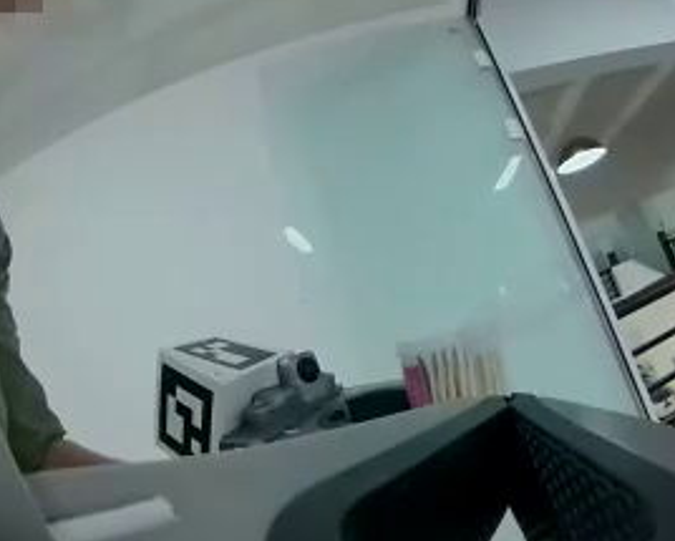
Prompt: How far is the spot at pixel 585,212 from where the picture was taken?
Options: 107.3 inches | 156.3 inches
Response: 156.3 inches

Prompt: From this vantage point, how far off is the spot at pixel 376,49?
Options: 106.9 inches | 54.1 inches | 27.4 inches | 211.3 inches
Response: 54.1 inches

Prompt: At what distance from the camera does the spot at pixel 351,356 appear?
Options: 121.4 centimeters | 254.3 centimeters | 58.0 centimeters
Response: 121.4 centimeters

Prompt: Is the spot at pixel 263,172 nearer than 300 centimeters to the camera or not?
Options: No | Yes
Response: Yes

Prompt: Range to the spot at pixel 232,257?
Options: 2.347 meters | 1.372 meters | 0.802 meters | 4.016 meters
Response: 1.372 meters

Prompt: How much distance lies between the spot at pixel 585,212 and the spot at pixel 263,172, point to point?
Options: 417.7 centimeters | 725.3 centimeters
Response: 417.7 centimeters

